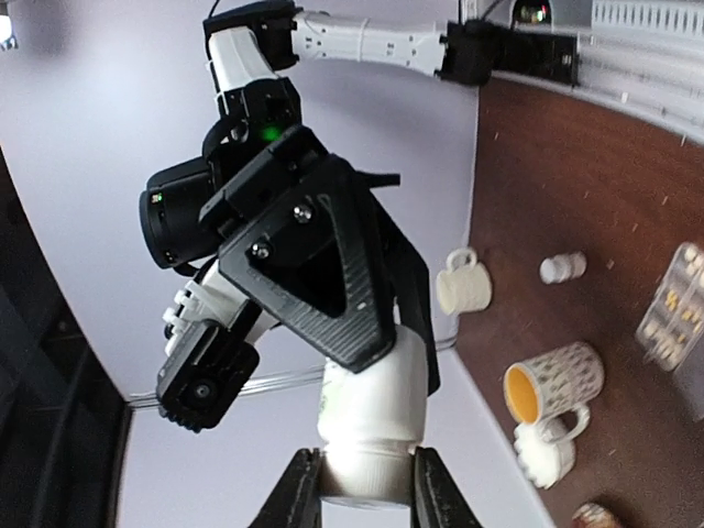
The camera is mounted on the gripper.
Is the camera more than 0.4m away from point (471,233)? Answer: Yes.
Which is nearest the camera out of point (204,411) and point (380,460)? Answer: Point (380,460).
In terms of distance to the camera, which is greater: point (80,152) or point (463,349)? Answer: Point (463,349).
Does the gap between the lens and point (106,197) exceed 0.3m? Answer: Yes.
How far back from the lens is point (323,196)? [m] Answer: Approx. 0.126m.
distance point (204,411) and point (80,152)
[m] Answer: Approx. 0.667m.
